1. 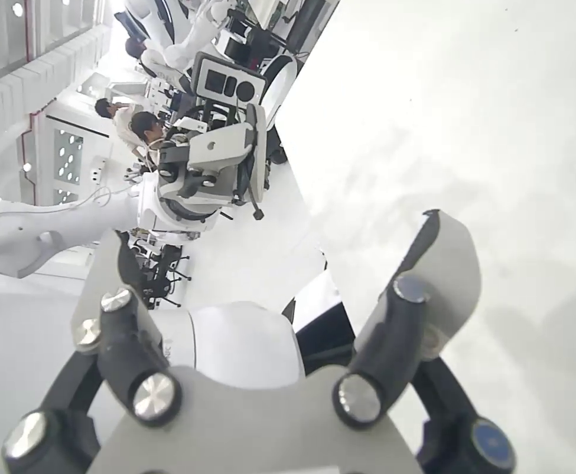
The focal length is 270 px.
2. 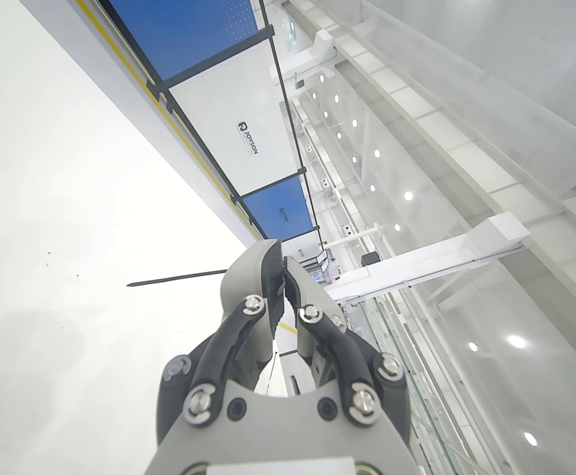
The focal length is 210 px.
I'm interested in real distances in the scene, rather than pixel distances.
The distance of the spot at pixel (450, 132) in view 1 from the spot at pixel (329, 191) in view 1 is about 0.18 metres.
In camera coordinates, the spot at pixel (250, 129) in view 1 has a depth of 0.14 metres.
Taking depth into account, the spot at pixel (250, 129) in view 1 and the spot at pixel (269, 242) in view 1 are 1.88 metres apart.
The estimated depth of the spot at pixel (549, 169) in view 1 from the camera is 0.17 metres.
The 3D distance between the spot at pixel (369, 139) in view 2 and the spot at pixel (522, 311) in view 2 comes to 3.57 metres.
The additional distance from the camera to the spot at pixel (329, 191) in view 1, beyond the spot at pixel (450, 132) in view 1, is 0.15 metres.
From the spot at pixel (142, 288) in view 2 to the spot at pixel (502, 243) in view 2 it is 3.25 metres.
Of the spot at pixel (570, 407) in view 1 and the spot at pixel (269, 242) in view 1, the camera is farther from the spot at pixel (269, 242) in view 1.
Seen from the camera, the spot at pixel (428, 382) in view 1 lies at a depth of 0.09 metres.
